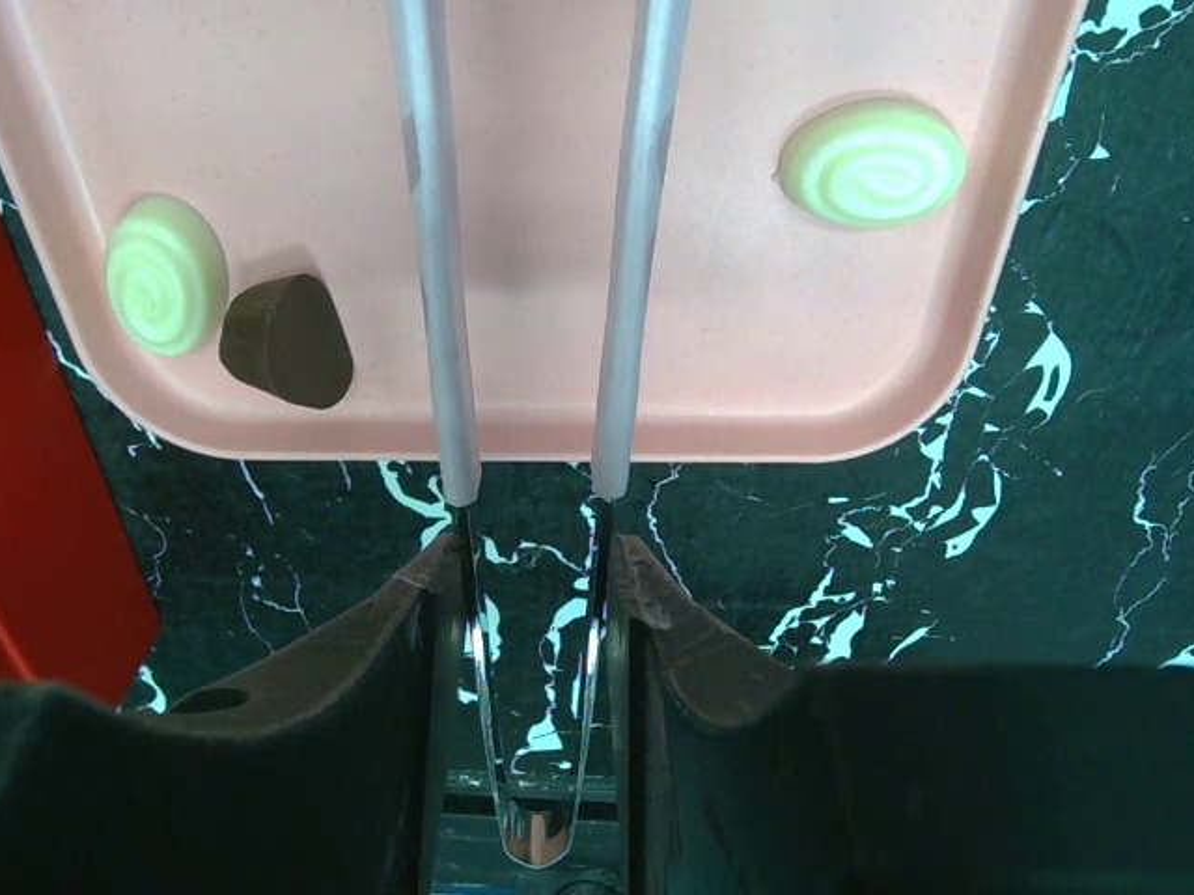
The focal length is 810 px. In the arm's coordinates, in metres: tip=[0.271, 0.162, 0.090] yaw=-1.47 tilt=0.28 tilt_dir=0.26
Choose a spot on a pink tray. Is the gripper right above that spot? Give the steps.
Pink tray: pixel (221, 103)
Spot straight below the gripper: (554, 361)
Offset right in the image ≈ -0.072 m
Offset up in the image ≈ 0.064 m
Image right, in the arm's axes = (cos(yaw), sin(yaw)) = (cos(-1.47), sin(-1.47)) = (0.101, -0.995)
Image up, in the arm's axes = (-sin(yaw), cos(yaw)) = (0.995, 0.101)
Move = offset right × image right + offset up × image up = -0.072 × (0.101, -0.995) + 0.064 × (0.995, 0.101) = (0.056, 0.078) m
Target = tip + move = (0.271, 0.162) + (0.056, 0.078) = (0.327, 0.240) m
Distance to move = √(0.056² + 0.078²) = 0.096 m
Lined up (within 0.02 m)? 0.096 ≥ 0.02, so no
